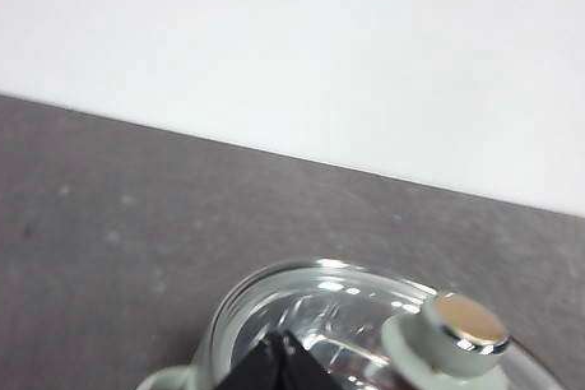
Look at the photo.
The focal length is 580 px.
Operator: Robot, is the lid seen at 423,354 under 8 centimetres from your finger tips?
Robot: no
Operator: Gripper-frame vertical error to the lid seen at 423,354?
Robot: down by 8.6 centimetres
